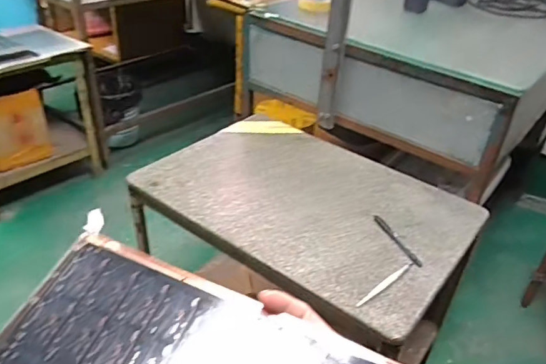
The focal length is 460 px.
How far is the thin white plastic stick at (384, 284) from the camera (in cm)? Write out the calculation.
Edges: (357, 307), (411, 262)
Physical size ≈ 11.2 cm
Apparent size = √((411 - 357)² + (307 - 262)²) = 70 px
Distance from the camera = focal length × physical size / apparent size = 460 × 11.2 / 70 = 73.6 cm
